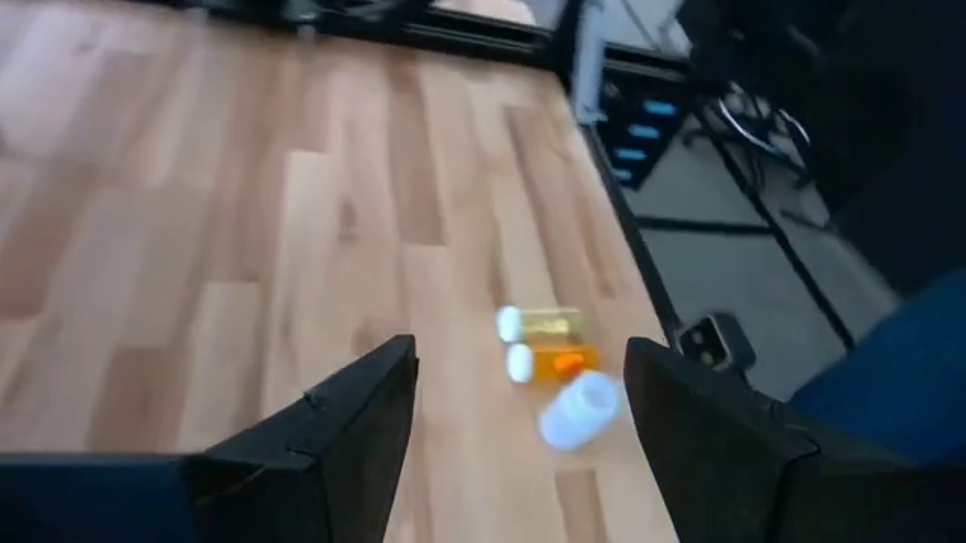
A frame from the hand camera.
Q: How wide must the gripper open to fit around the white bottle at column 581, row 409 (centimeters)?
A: Maybe 4 cm.
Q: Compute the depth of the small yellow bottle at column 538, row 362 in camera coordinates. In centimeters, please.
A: Around 37 cm.
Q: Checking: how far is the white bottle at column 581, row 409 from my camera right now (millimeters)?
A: Roughly 300 mm from the viewpoint.
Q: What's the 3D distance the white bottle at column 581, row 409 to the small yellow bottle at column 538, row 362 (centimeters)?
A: I'd say 7 cm.
